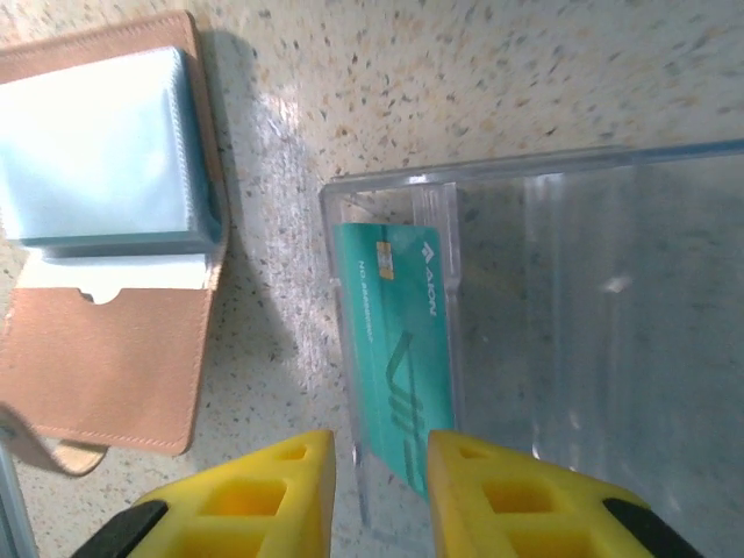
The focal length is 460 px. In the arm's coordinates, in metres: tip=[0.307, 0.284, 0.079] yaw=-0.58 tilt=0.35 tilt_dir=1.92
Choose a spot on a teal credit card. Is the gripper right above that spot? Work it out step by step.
Teal credit card: at (388, 262)
Spot straight below the gripper: (416, 375)
Error right in the image ≈ -0.009 m
Error up in the image ≈ 0.031 m
Image right, in the arm's axes = (cos(yaw), sin(yaw)) = (cos(-0.58), sin(-0.58)) = (0.836, -0.548)
Image up, in the arm's axes = (-sin(yaw), cos(yaw)) = (0.548, 0.836)
Move = error right × image right + error up × image up = -0.009 × (0.836, -0.548) + 0.031 × (0.548, 0.836) = (0.009, 0.031) m
New position = tip + move = (0.307, 0.284) + (0.009, 0.031) = (0.316, 0.315) m
Length of the move = √(0.009² + 0.031²) = 0.032 m
Lined up (within 0.02 m)? 0.032 ≥ 0.02, so no
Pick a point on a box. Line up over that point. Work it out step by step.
Box: at (593, 264)
Spot straight below the gripper: (416, 375)
Error right in the image ≈ 0.048 m
Error up in the image ≈ 0.027 m
Image right, in the arm's axes = (cos(yaw), sin(yaw)) = (cos(-0.58), sin(-0.58)) = (0.836, -0.548)
Image up, in the arm's axes = (-sin(yaw), cos(yaw)) = (0.548, 0.836)
Move = error right × image right + error up × image up = 0.048 × (0.836, -0.548) + 0.027 × (0.548, 0.836) = (0.055, -0.004) m
New position = tip + move = (0.307, 0.284) + (0.055, -0.004) = (0.362, 0.280) m
Length of the move = √(0.055² + (-0.004)²) = 0.055 m
Already lined up (within 0.02 m)? 0.055 ≥ 0.02, so no
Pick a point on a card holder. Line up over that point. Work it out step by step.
Card holder: at (97, 377)
Spot straight below the gripper: (416, 375)
Error right in the image ≈ -0.124 m
Error up in the image ≈ -0.018 m
Image right, in the arm's axes = (cos(yaw), sin(yaw)) = (cos(-0.58), sin(-0.58)) = (0.836, -0.548)
Image up, in the arm's axes = (-sin(yaw), cos(yaw)) = (0.548, 0.836)
Move = error right × image right + error up × image up = -0.124 × (0.836, -0.548) + (-0.018) × (0.548, 0.836) = (-0.114, 0.053) m
New position = tip + move = (0.307, 0.284) + (-0.114, 0.053) = (0.193, 0.337) m
Length of the move = √((-0.114)² + 0.053²) = 0.126 m
Already lined up (within 0.02 m)? 0.126 ≥ 0.02, so no
